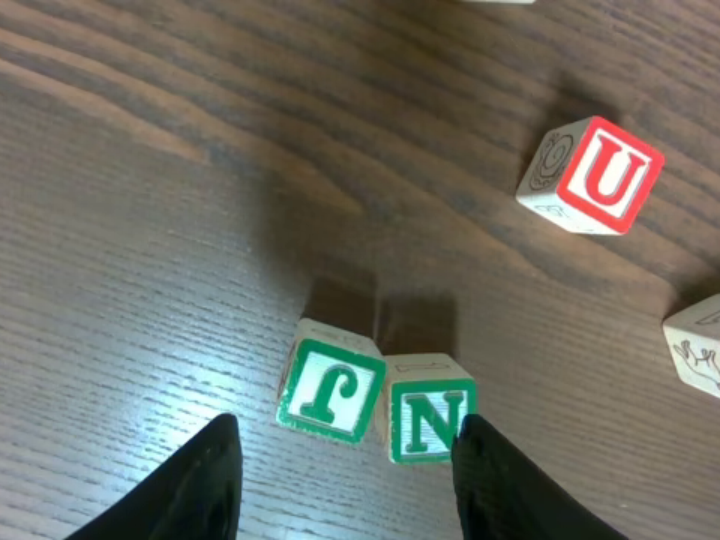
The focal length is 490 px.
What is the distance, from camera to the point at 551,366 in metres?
0.201

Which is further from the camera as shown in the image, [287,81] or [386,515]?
[386,515]

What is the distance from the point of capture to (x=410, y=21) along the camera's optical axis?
17.9 centimetres

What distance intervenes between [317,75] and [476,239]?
8.6cm

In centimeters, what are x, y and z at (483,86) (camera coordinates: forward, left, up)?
(18.6, -4.7, 7.0)

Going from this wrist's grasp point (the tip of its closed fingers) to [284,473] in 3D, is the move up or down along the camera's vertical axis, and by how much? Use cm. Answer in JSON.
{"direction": "down", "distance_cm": 4.6}

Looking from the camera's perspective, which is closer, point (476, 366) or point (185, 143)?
point (185, 143)

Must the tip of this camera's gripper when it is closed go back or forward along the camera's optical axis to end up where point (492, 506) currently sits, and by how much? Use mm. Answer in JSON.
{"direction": "back", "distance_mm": 19}

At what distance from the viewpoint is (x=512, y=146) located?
189mm

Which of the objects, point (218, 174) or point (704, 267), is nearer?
point (218, 174)

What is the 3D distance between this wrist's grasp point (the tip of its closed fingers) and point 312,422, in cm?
6.6

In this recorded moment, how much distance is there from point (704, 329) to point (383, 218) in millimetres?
129

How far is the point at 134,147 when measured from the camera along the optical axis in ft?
0.557

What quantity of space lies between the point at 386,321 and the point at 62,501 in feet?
0.460

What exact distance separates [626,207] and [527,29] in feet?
0.255

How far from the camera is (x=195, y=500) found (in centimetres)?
6.9

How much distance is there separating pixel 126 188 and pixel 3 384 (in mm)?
85

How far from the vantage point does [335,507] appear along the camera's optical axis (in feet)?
0.635

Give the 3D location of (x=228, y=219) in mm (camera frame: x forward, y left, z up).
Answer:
(177, 48, 18)

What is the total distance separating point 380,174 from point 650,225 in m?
0.113

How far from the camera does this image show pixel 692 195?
20.2 centimetres

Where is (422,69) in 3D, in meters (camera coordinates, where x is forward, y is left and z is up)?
(0.182, -0.023, 0.074)

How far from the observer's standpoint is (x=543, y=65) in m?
0.188

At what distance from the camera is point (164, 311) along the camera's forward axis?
17.7 cm

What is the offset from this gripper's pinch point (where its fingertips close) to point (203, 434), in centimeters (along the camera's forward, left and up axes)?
(-1.4, 2.2, 0.6)
